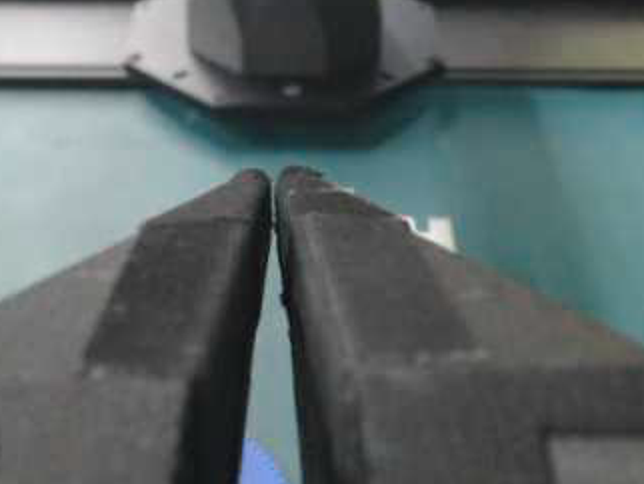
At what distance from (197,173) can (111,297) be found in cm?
62.0

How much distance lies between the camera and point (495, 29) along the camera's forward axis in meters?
0.877

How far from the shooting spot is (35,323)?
9.7 cm

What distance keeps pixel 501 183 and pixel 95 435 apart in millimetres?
651

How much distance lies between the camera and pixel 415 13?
83.1cm

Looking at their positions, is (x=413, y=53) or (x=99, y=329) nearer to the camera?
(x=99, y=329)

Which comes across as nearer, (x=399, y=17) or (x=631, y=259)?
(x=631, y=259)

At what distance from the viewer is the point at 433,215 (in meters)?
0.691

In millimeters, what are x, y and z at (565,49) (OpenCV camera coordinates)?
(160, -127, 856)

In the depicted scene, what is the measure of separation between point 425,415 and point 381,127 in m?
0.692

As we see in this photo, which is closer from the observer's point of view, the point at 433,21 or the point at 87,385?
the point at 87,385

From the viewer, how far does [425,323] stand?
3.81 inches

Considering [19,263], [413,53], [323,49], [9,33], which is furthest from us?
[9,33]

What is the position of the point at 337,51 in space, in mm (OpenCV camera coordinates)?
(9, -108, 731)

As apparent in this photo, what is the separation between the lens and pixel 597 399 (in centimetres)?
8.4

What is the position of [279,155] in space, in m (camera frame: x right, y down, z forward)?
(-0.024, -0.049, 0.738)

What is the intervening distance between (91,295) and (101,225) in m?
0.581

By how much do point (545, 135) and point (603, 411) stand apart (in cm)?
69.7

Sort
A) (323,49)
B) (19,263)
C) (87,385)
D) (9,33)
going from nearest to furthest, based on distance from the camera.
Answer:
(87,385)
(19,263)
(323,49)
(9,33)

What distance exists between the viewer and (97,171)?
72.1 cm

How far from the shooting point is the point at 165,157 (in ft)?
2.411

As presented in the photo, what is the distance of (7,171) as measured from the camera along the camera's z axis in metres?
0.719
